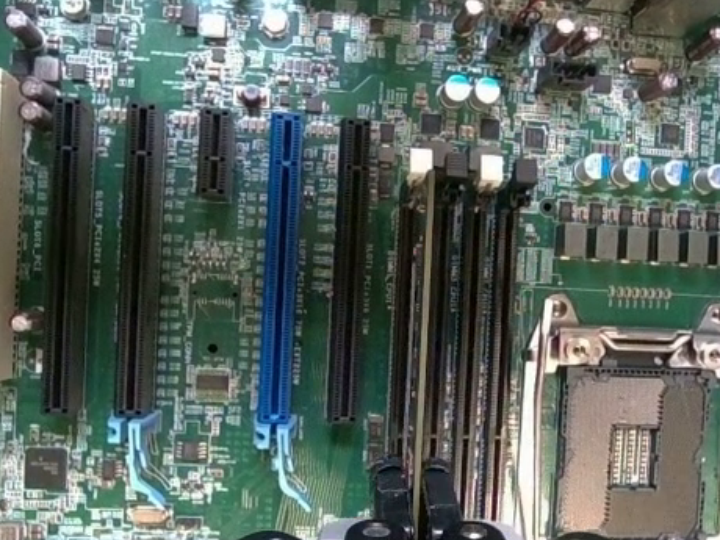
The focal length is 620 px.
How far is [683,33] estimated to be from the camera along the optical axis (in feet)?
0.669

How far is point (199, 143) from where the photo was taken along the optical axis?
7.10 inches

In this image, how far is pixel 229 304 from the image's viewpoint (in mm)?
187

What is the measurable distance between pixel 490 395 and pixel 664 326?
0.063 metres

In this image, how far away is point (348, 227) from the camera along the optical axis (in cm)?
18.5

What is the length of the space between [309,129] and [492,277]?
2.87 inches

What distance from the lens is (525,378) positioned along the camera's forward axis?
0.193m

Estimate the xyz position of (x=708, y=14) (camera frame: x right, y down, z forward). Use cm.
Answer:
(10.6, -7.7, 19.0)

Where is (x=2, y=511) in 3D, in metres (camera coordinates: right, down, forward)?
(-0.105, 0.071, 0.176)

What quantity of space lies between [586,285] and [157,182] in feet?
0.447

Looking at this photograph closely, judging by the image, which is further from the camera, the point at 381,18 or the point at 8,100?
the point at 381,18

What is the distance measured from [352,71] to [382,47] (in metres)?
0.012

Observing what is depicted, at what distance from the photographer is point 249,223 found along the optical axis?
0.619ft

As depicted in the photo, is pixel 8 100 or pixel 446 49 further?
pixel 446 49

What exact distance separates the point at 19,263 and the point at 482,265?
0.454ft

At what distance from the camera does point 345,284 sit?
18.5 centimetres

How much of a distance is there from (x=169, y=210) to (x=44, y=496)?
93 millimetres

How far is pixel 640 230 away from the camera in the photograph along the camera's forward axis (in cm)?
19.4

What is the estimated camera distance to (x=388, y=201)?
0.193 m

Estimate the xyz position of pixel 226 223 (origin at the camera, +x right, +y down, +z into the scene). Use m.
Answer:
(-0.040, -0.014, 0.188)
